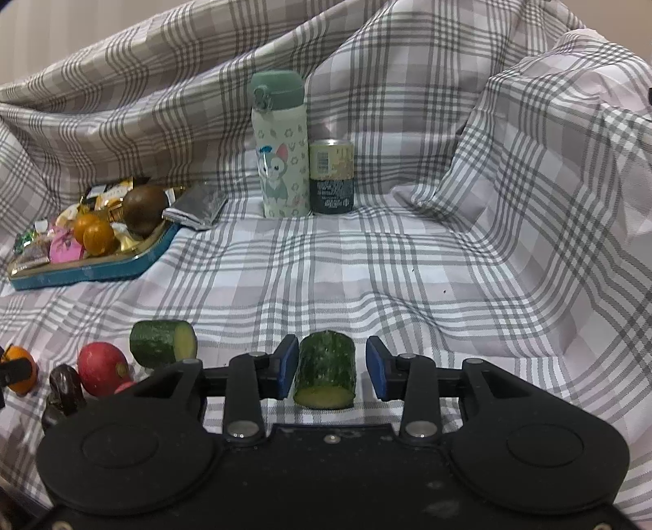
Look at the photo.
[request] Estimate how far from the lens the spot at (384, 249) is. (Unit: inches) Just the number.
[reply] 11.7
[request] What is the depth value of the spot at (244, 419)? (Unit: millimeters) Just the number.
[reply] 59
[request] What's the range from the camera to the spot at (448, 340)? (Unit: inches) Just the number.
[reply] 7.6
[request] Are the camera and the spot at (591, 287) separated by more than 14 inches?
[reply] No
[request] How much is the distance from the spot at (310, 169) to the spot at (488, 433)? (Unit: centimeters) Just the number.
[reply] 35.1
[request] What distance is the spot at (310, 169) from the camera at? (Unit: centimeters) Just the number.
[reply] 35.9
